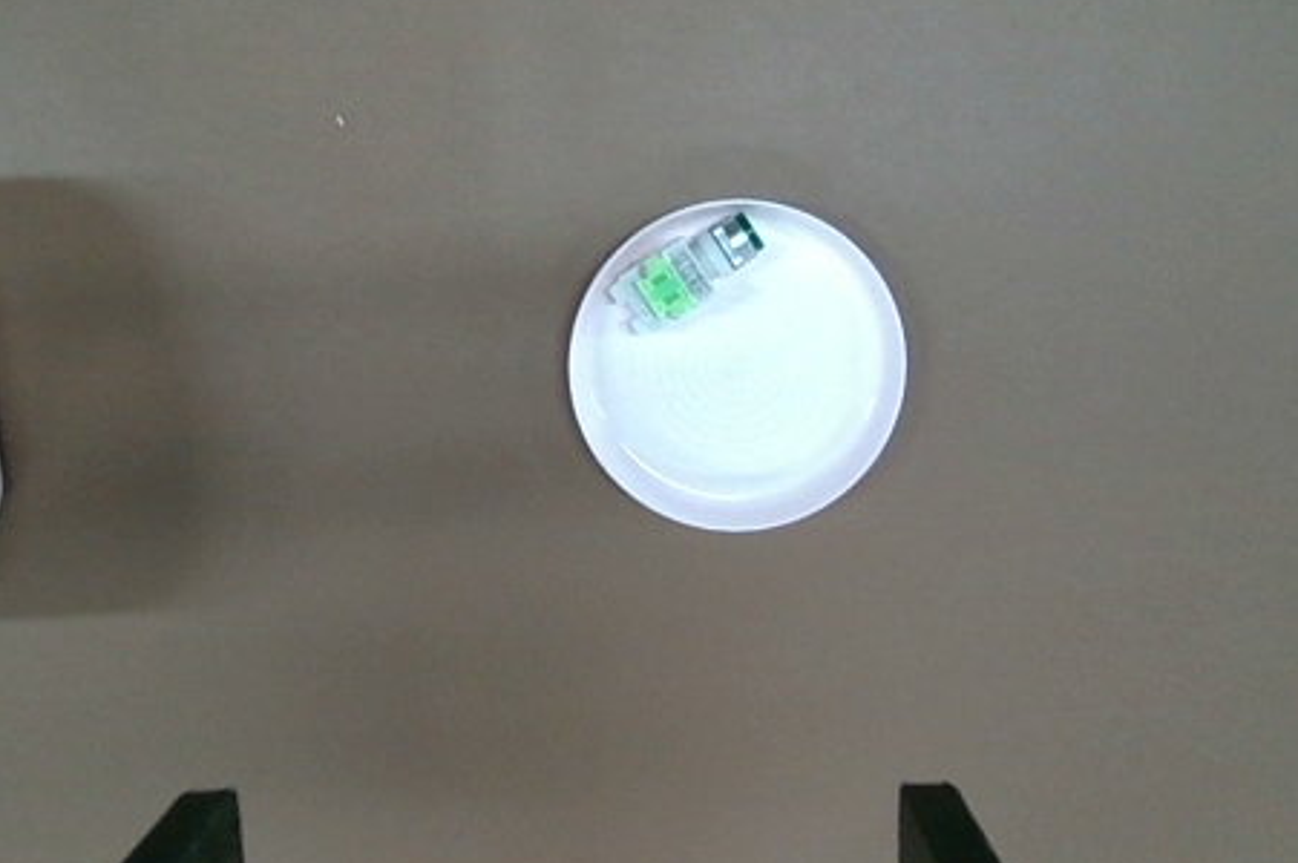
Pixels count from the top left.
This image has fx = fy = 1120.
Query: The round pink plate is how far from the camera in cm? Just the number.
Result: 63.2
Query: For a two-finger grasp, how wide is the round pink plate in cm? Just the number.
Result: 18.8
